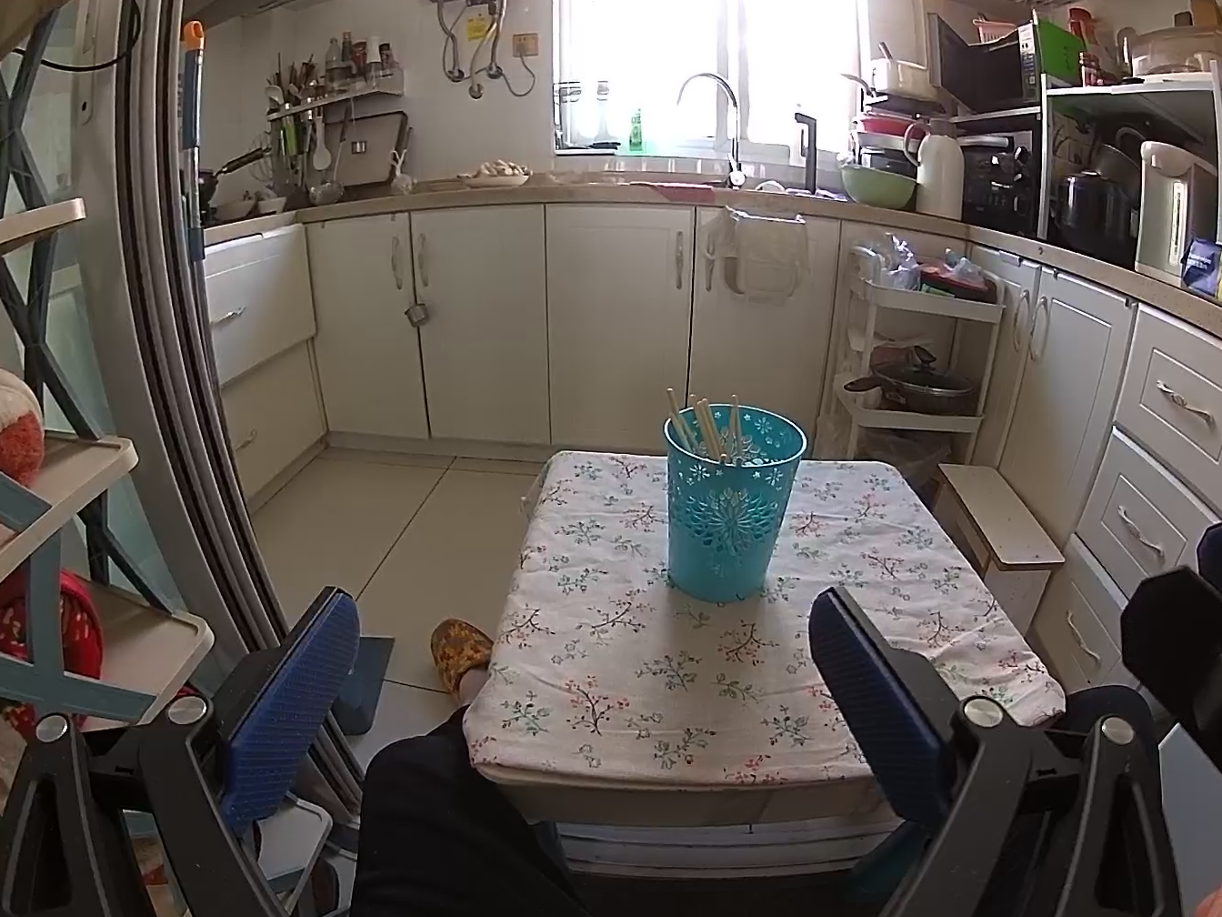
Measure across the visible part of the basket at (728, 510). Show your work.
Real size ~ 10.6 cm
Edge pixels: (668, 505), (786, 503)
Apparent size = sqrt((786 - 668)**2 + (505 - 503)**2) = 118 px
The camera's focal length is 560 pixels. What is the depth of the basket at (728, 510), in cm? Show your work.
Distance = focal length * real size / apparent size = 560 * 10.6 / 118 = 50.3 cm
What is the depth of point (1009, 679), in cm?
35.6
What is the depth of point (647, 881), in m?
0.576
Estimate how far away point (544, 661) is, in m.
0.440
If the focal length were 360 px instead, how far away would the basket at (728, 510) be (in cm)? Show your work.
Distance = focal length * real size / apparent size = 360 * 10.6 / 118 = 32.3 cm
